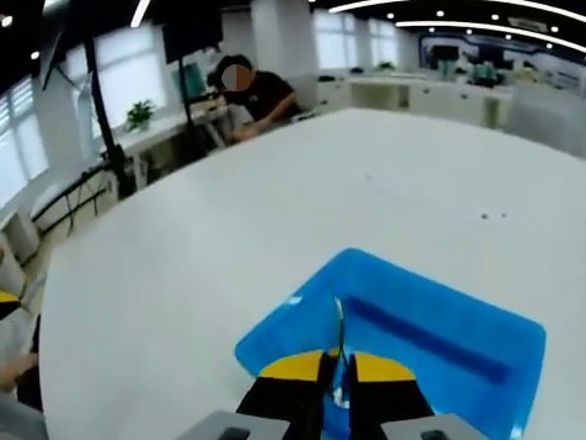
(1) Measure the straight-line distance from the table at (369, 183) to the container at (480, 367). I need it in inches. A rough figure will do. Spell it out.
Solution: thirteen inches
(2) camera to the container at (480, 367) longer than camera to the spot at (127, 116)? Answer yes or no.
Solution: no
(3) What depth does the camera see the table at (369, 183) at? I need it in inches. A rough figure will do. Spell it out.
Solution: sixteen inches
